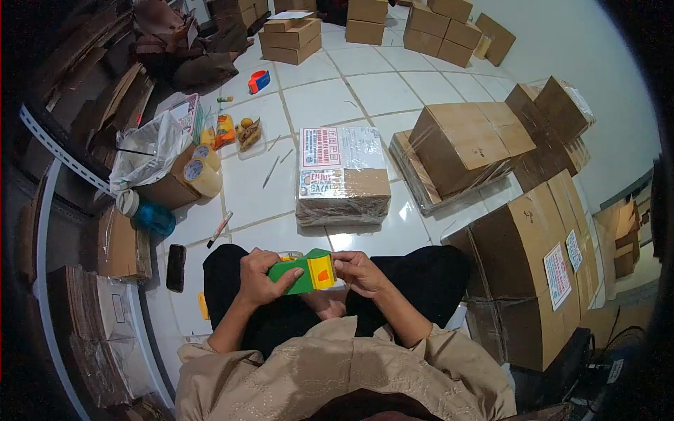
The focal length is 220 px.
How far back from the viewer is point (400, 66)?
1.007 m

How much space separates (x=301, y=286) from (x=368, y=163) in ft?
1.118

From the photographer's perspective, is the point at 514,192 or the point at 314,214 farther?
the point at 514,192

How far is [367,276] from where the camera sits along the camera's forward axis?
36.6cm

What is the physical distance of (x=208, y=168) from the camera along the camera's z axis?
1.969 ft

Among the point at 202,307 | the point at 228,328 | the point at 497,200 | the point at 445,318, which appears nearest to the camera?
the point at 228,328

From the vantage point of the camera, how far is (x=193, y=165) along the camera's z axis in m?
0.598

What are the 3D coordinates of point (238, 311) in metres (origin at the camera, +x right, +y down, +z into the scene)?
(-0.164, 0.170, 0.302)

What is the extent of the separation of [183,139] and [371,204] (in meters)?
0.637

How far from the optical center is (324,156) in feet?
1.750

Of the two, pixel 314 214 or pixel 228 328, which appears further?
pixel 314 214

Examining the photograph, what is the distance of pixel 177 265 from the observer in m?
0.566

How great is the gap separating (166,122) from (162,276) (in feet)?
1.731

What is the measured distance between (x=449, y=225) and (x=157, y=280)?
3.547 feet

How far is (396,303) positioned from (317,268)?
16.5cm

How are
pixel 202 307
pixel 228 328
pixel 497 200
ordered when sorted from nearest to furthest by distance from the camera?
pixel 228 328, pixel 202 307, pixel 497 200

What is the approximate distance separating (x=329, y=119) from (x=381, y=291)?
134.8cm

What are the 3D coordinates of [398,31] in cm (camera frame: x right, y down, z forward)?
(47.7, -141.1, 123.8)

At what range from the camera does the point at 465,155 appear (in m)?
0.473

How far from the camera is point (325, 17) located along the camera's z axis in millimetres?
1195

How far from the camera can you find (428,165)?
610 millimetres

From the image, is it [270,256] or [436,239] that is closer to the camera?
[270,256]

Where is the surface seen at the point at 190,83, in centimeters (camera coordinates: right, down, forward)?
(-81.7, -69.6, 83.6)
